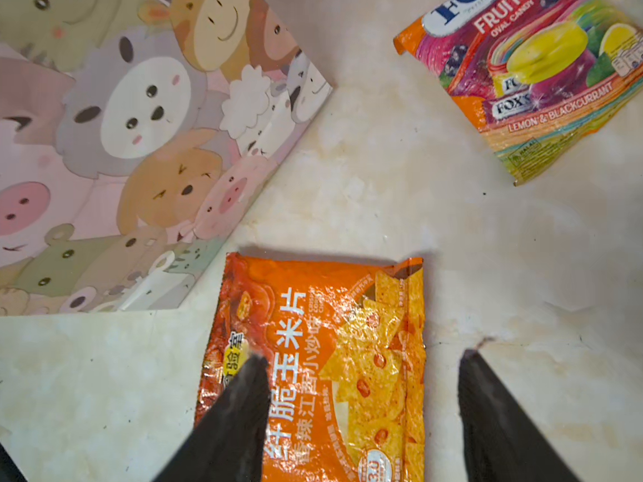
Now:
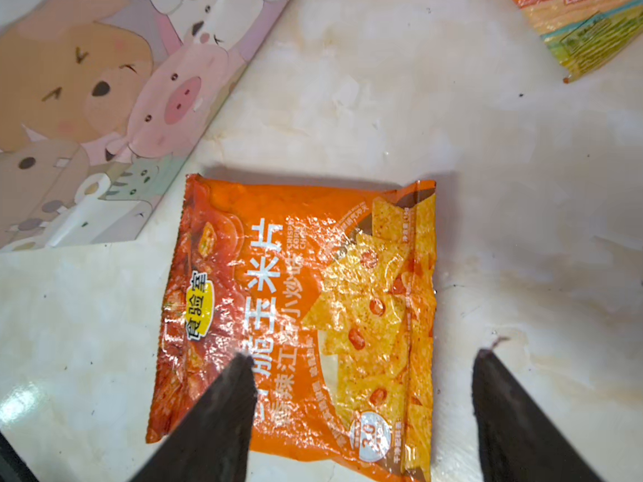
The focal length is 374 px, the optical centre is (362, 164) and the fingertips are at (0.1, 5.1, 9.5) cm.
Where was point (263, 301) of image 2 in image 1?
[289, 356]
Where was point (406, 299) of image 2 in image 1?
[402, 353]
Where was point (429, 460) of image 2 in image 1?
out of view
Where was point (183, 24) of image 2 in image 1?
[243, 144]
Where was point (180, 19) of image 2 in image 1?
[242, 141]
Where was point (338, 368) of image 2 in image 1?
[348, 413]
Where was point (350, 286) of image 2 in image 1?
[358, 343]
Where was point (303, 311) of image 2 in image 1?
[320, 365]
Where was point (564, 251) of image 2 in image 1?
[522, 314]
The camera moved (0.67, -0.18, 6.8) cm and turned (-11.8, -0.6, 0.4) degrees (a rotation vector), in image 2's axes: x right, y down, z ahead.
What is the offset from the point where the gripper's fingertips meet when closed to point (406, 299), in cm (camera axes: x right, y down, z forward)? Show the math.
Same point in image 1: (402, 353)
Lens distortion: small, but non-square pixels can throw off triangulation
Depth: about 18.3 cm
Right of the camera: about 2.2 cm
Down from the camera: about 6.2 cm
From the fingertips = (right, down, depth) - fingertips = (2.2, 6.2, 18.3) - (0.1, 5.1, 9.5) = (2.1, 1.1, 8.8) cm
Is that point where the fingertips would close? no
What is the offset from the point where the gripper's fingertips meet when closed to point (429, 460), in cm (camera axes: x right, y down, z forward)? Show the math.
Same point in image 1: out of view, so can't triangulate
Depth: about 16.9 cm
Right of the camera: about 3.1 cm
Down from the camera: about 12.5 cm
From the fingertips = (right, down, depth) - fingertips = (3.1, 12.5, 16.9) - (0.1, 5.1, 9.5) = (3.0, 7.4, 7.4) cm
Is that point where the fingertips would close? no
